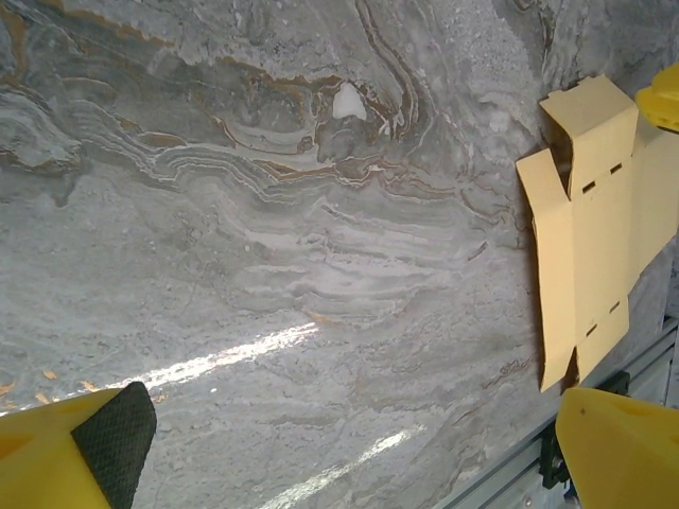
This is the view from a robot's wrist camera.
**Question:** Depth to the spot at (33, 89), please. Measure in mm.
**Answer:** 135 millimeters

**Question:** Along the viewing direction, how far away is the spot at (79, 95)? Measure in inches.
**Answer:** 5.6 inches

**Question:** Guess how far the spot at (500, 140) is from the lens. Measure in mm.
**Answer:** 294 millimeters

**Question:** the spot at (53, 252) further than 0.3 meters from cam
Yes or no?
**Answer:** no

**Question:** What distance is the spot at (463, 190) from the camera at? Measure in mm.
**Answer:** 278 millimeters

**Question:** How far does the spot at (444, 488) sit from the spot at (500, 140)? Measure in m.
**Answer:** 0.269 meters

